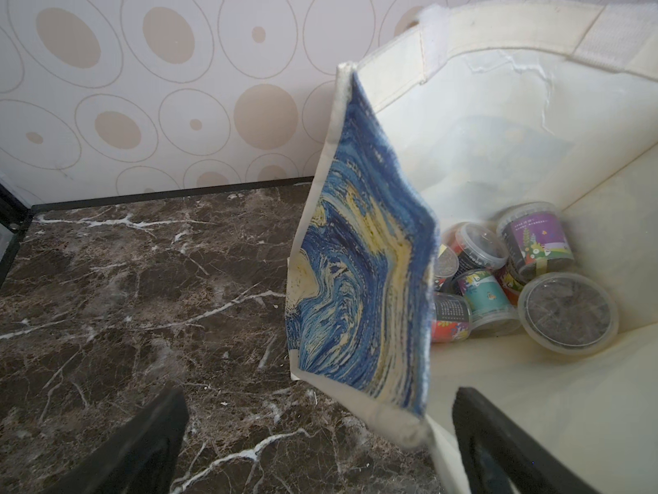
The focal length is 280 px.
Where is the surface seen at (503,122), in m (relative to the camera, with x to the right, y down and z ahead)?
(0.172, -0.115, 0.280)

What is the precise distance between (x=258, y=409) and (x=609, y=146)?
0.429m

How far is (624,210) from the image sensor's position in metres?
0.279

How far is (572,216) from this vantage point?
33.4 centimetres

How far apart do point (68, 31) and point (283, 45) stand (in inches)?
9.97

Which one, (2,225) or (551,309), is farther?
(2,225)

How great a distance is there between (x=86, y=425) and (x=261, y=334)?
7.80 inches

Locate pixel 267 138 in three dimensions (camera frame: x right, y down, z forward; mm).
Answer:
(-108, -177, 478)

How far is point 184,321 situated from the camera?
354mm

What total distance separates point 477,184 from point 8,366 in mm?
594

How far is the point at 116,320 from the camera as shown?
1.137 ft

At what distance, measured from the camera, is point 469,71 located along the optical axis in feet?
0.761

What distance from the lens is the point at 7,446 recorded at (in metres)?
0.268

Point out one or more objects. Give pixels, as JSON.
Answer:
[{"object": "cream canvas bag", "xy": [363, 278]}]

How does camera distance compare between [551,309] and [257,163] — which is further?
[257,163]

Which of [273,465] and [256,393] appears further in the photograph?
[256,393]

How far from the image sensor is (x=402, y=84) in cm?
20.3

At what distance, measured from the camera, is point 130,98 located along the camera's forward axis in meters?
0.379
